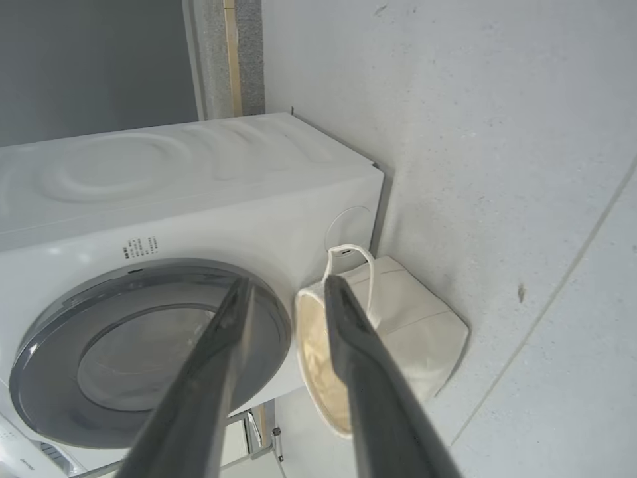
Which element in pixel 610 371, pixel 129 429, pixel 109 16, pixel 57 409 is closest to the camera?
pixel 610 371

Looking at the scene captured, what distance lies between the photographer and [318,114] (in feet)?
2.642

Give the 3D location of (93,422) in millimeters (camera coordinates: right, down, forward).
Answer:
(-426, 349, 572)

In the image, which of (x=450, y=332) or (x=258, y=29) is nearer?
(x=450, y=332)

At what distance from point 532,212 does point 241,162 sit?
453mm

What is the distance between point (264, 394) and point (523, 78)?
2.680 ft

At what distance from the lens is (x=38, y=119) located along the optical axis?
3.099 ft

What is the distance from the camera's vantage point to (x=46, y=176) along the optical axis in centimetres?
48.3

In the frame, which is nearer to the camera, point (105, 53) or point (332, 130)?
point (332, 130)

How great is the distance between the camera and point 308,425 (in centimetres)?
154.0

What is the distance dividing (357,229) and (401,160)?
0.491ft

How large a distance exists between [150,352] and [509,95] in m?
0.716

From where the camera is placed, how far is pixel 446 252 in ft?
1.826

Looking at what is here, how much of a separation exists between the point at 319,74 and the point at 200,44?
0.528 m

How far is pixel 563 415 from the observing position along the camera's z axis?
17.32 inches

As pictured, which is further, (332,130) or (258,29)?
(258,29)

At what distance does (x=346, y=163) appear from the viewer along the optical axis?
61.7 cm

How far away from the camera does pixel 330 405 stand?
67.4 cm

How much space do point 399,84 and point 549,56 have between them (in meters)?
0.234

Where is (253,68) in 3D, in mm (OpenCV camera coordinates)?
(-200, -521, 973)

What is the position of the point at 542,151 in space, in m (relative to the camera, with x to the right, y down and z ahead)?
(0.257, -0.101, 0.393)

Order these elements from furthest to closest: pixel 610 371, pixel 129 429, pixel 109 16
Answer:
pixel 109 16
pixel 129 429
pixel 610 371

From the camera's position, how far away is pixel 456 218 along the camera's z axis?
524 mm
